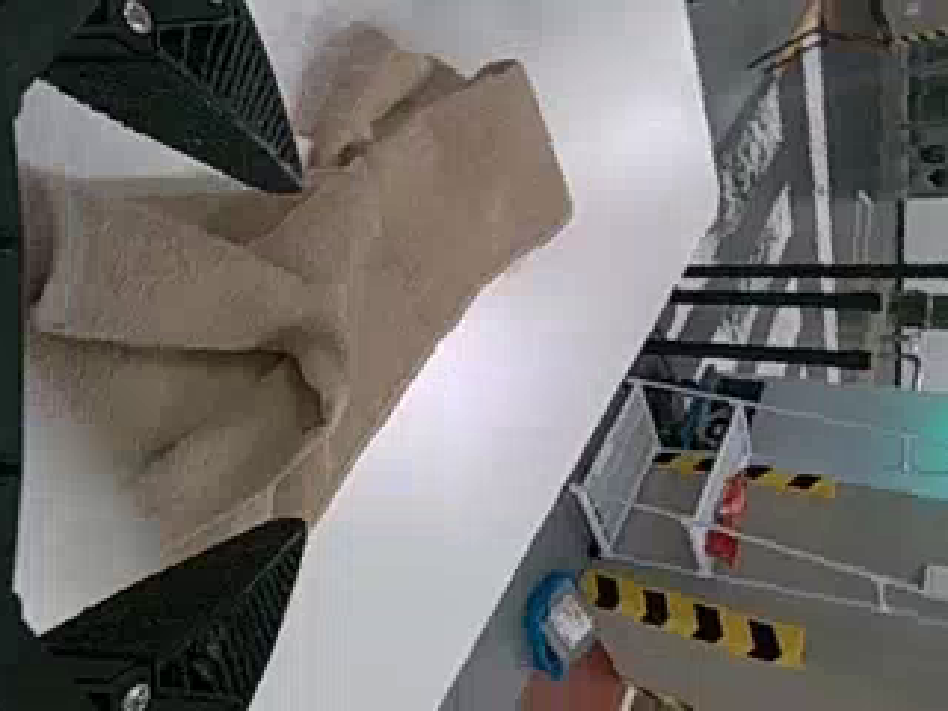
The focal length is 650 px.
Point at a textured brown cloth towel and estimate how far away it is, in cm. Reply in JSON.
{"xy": [247, 312], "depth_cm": 32.4}
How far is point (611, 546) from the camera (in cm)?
241.4
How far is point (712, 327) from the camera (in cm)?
333.5
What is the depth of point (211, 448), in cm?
30.9
